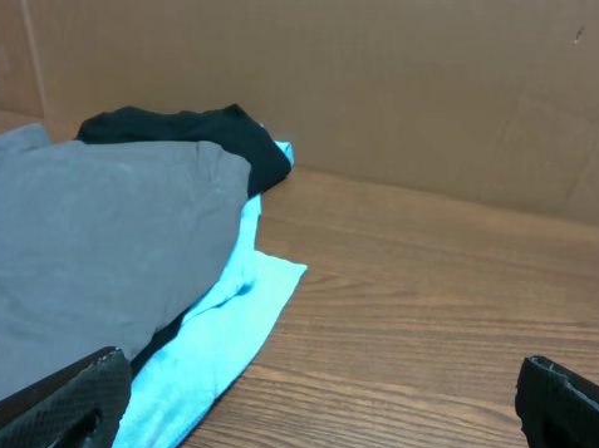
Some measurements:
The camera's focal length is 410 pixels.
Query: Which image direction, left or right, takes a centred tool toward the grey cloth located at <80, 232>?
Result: left
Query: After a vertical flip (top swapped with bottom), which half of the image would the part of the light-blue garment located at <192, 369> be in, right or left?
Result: left
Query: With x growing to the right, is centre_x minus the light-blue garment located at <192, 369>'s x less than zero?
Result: no
